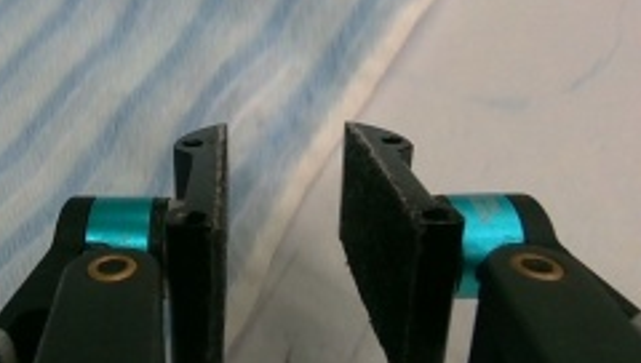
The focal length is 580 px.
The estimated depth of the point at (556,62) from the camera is 6.4in.
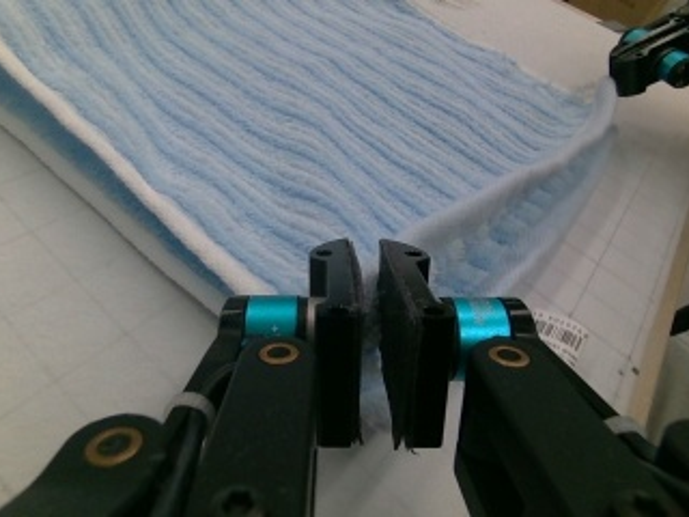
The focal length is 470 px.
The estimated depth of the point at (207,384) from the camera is 2.7in.
